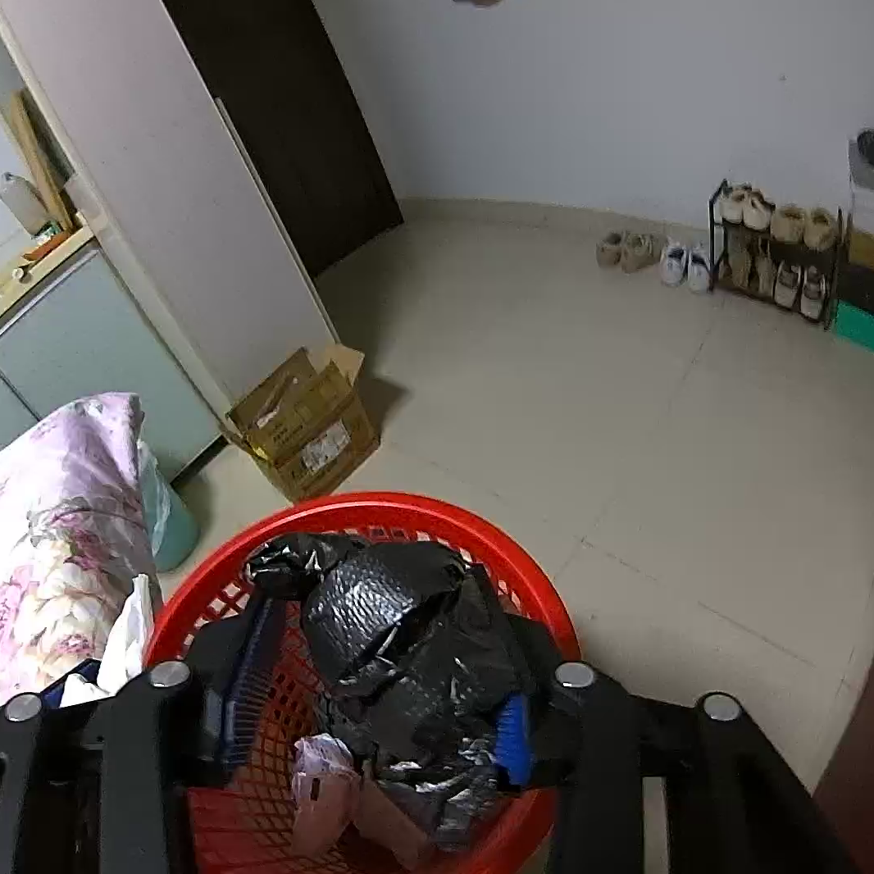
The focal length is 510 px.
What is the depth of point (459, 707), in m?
0.08
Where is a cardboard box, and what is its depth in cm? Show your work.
Position in the image: (302, 424)
Opposite edges: (260, 471), (358, 375)
Size in the image = √((358 − 260)² + (471 − 375)²) = 137 px
True size ≈ 30.5 cm
Distance = focal length × true size / size in the image = 510 × 30.5 / 137 = 113.5 cm
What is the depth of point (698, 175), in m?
1.16
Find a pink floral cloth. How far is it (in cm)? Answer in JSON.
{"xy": [6, 590], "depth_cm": 27.5}
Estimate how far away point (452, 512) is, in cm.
21.9
